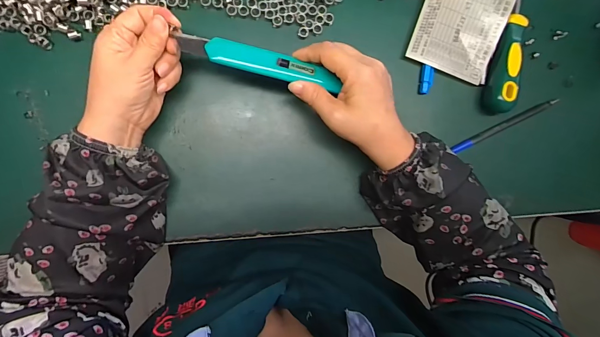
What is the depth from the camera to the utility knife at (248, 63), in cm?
29.6
